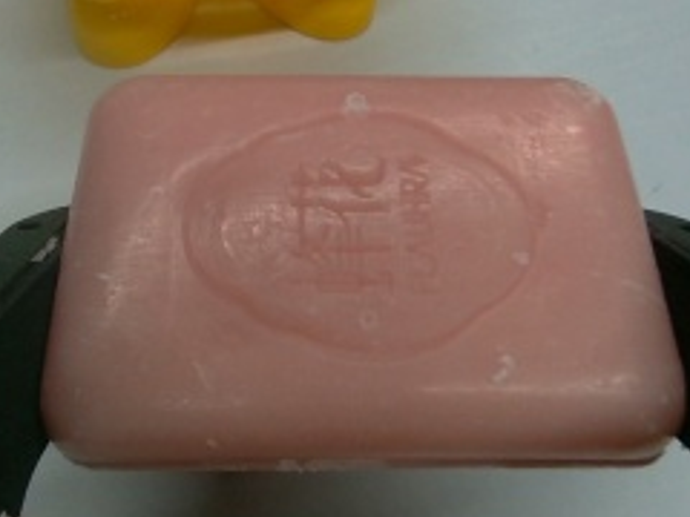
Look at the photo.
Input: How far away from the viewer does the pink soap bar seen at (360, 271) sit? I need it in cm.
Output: 7.3 centimetres
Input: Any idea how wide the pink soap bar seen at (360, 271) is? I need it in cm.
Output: 4.8 centimetres
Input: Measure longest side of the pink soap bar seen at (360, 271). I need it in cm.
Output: 7.2 centimetres
